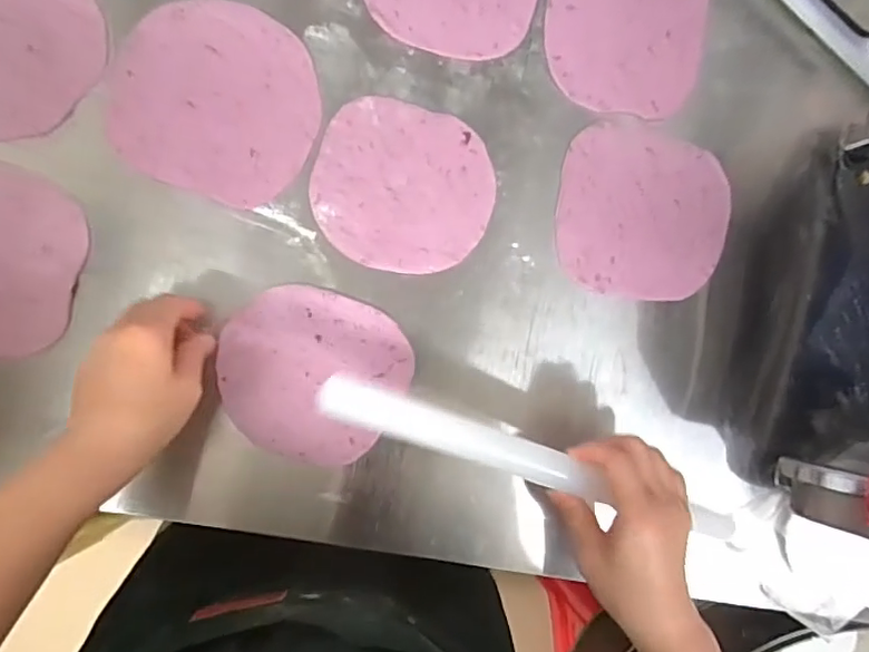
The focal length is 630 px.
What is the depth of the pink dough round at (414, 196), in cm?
49.0
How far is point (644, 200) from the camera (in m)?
0.513
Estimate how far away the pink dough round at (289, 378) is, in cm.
48.4
